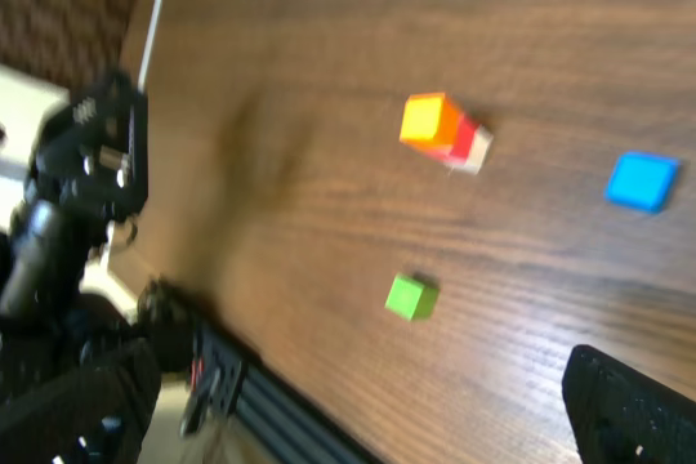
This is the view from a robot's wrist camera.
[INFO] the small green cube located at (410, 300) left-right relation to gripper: Right.
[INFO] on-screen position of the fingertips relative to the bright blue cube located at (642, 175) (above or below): Below.
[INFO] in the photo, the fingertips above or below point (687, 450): Above.
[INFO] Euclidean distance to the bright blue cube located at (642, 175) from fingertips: 215 millimetres.
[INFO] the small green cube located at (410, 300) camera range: 314 millimetres.
